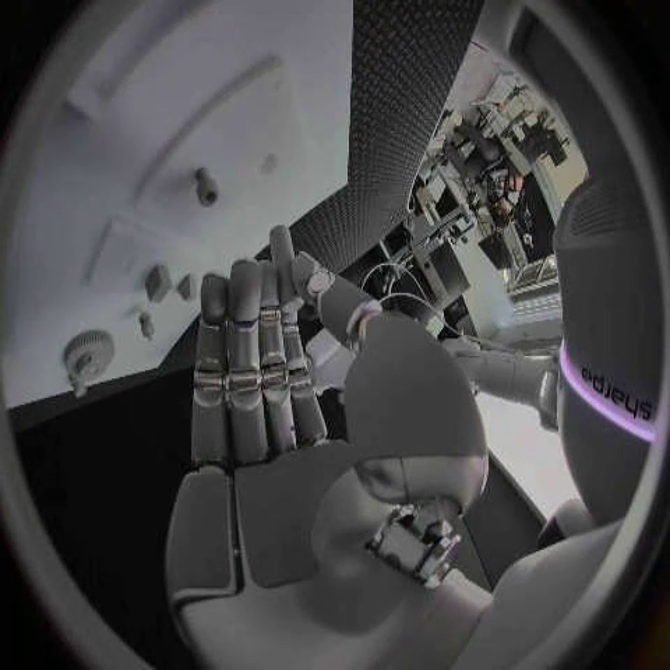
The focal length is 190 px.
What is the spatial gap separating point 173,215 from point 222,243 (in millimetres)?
65

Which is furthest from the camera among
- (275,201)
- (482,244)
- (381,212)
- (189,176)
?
(482,244)

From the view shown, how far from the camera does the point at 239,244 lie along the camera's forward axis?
181 millimetres

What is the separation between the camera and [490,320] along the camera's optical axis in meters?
2.923

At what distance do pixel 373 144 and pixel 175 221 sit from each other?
0.690ft

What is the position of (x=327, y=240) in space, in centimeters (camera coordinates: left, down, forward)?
(0.9, -14.1, 34.4)

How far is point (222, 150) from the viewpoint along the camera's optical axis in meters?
0.085

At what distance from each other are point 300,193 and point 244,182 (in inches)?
2.81

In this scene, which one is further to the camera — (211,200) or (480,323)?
(480,323)

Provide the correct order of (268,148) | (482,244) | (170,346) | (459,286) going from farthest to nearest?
(482,244)
(459,286)
(170,346)
(268,148)

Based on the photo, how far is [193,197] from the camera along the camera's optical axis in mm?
96

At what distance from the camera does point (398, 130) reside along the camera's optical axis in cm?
17.0

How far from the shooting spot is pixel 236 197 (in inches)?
5.00

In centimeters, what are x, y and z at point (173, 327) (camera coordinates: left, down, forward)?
(21.6, -0.6, 20.5)

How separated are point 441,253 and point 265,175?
4.539 ft

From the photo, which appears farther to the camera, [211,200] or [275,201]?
[275,201]

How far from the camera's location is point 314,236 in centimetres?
29.8

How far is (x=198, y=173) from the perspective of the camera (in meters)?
0.084

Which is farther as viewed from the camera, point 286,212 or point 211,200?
point 286,212

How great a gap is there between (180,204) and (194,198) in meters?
0.010

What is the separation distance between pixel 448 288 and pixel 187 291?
1.404 meters

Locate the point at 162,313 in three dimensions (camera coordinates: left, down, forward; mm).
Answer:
(192, -18, 164)

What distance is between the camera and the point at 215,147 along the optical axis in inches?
3.15
